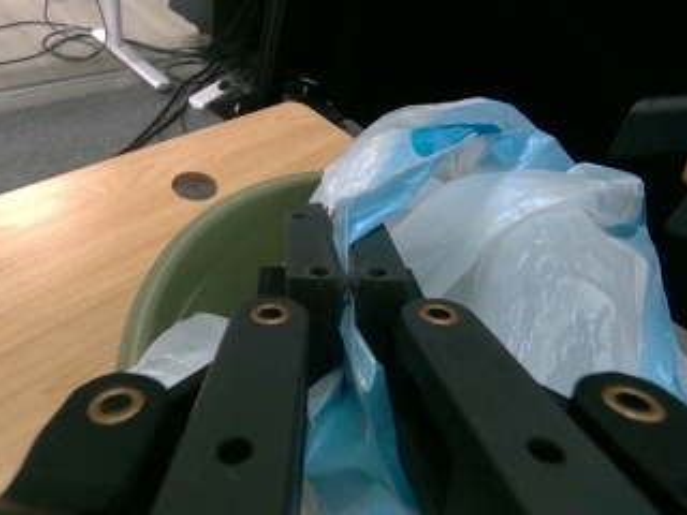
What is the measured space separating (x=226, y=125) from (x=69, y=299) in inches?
12.63

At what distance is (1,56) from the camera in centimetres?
161.2

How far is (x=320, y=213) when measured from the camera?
0.381ft

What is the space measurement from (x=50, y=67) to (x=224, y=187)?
163.0 centimetres

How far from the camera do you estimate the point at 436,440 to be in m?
0.070

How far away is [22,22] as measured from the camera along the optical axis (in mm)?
1814

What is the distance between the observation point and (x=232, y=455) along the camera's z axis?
52 millimetres

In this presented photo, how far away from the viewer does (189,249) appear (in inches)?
6.97

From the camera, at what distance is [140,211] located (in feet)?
1.470

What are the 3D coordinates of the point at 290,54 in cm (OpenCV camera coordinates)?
(-18.6, -70.8, 161.2)

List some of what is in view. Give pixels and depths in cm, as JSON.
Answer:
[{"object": "bag", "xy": [361, 215], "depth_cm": 11.3}]

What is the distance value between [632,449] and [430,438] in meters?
0.026

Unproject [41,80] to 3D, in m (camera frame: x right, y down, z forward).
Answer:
(-1.093, -0.644, 1.584)

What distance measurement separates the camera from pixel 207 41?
2.082 meters

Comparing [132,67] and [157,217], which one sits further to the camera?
[132,67]

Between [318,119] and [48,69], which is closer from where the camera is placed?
[318,119]

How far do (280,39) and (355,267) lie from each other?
1632 millimetres

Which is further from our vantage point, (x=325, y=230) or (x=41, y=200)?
(x=41, y=200)
